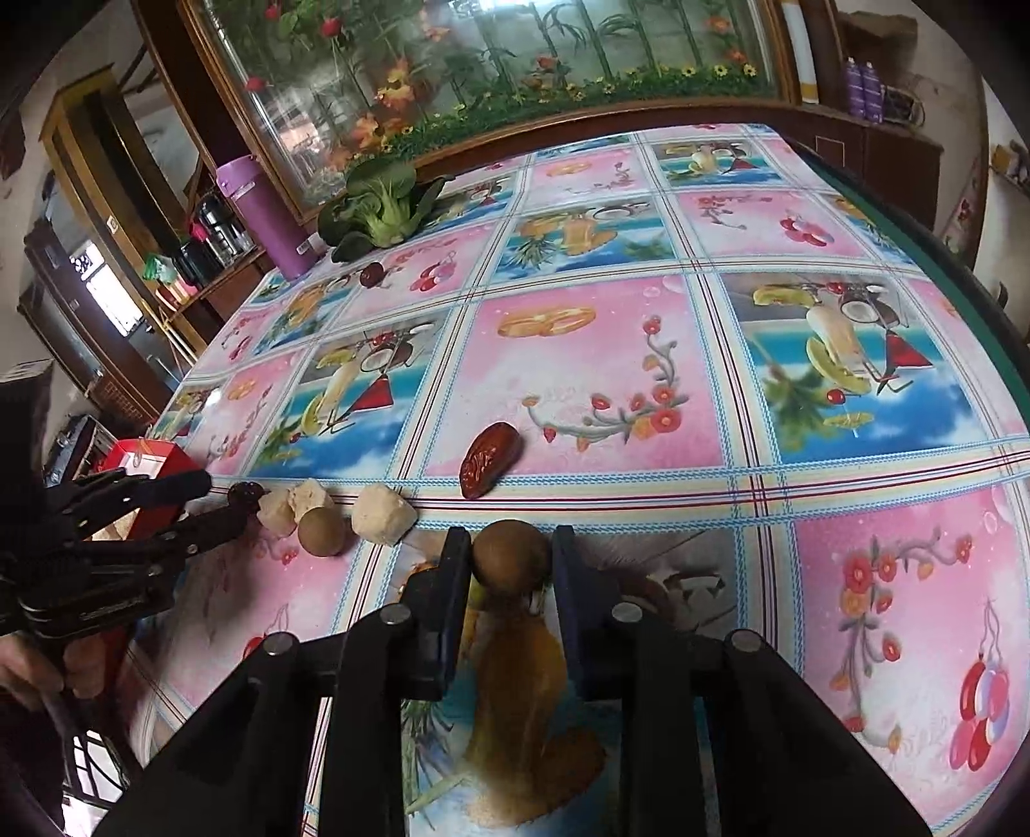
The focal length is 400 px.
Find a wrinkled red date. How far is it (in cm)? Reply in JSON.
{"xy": [489, 459], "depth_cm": 14.7}
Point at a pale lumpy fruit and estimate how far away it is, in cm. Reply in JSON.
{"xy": [385, 514], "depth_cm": 14.5}
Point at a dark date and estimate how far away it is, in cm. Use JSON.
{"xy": [248, 494], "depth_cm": 18.6}
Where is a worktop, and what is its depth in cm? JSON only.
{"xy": [837, 580], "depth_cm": 8.6}
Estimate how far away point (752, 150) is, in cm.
29.2
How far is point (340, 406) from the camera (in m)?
0.227
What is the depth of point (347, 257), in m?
0.411
